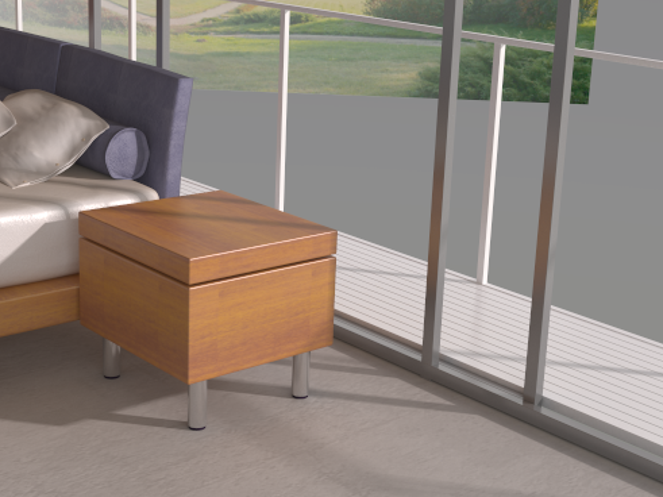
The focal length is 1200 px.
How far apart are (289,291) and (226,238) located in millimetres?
258

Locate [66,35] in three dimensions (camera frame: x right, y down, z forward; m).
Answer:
(-5.31, -4.27, 24.12)

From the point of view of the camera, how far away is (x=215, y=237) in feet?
12.0

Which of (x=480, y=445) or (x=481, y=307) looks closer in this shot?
(x=480, y=445)

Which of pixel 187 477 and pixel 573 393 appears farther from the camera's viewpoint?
pixel 573 393

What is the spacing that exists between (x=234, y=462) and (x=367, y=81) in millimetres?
21451

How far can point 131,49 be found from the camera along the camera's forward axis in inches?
261

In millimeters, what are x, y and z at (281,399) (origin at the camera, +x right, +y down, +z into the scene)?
(-161, 488, 3902)

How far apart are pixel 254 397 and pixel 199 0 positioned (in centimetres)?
2093

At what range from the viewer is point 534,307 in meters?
3.73

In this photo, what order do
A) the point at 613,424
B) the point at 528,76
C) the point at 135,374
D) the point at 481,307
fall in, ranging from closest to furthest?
the point at 613,424 → the point at 135,374 → the point at 481,307 → the point at 528,76

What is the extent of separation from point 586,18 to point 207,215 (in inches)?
851

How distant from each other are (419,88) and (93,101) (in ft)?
66.7

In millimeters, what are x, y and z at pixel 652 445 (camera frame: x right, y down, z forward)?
(947, 579, 3515)

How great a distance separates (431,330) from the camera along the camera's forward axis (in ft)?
13.3

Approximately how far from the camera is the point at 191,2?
78.7 ft

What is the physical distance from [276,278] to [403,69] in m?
21.2

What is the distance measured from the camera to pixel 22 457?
3.45 metres

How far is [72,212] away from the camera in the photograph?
397 centimetres

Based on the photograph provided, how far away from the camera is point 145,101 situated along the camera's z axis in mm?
4365

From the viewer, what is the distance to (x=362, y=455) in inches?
139

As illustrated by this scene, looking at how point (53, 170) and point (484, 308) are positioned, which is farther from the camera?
point (484, 308)

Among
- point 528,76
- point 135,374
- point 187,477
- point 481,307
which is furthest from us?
point 528,76
